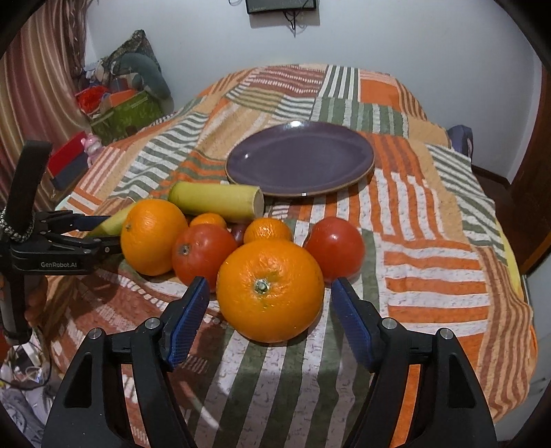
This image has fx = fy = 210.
farther of pixel (x=385, y=163) and pixel (x=176, y=192):
pixel (x=385, y=163)
farther of pixel (x=291, y=89) and pixel (x=144, y=149):
pixel (x=291, y=89)
farther of pixel (x=291, y=219) and pixel (x=136, y=247):
pixel (x=291, y=219)
pixel (x=316, y=206) distance from viewpoint (centimetres):
20.0
